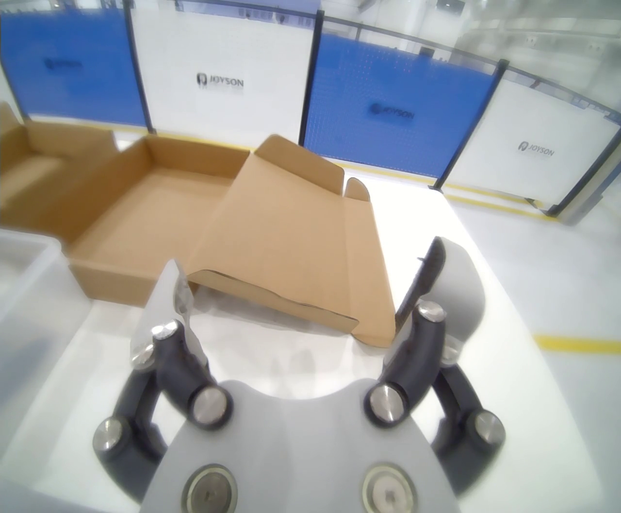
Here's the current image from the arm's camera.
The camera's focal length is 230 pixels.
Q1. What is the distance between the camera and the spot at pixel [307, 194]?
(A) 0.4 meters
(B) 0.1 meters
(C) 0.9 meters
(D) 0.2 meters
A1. (A) 0.4 meters

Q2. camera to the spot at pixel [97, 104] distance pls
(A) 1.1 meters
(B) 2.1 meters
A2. (B) 2.1 meters

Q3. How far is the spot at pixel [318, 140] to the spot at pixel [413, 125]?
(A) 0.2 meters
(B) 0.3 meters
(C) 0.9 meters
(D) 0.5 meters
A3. (C) 0.9 meters

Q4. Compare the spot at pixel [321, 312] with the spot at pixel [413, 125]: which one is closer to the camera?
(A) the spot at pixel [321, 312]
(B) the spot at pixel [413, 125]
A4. (A) the spot at pixel [321, 312]

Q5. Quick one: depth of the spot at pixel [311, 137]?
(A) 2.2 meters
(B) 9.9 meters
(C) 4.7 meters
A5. (A) 2.2 meters

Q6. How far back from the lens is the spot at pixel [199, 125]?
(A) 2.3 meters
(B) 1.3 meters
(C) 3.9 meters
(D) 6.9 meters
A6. (A) 2.3 meters

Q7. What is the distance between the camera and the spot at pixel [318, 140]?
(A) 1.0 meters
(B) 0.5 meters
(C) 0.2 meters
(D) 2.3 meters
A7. (D) 2.3 meters

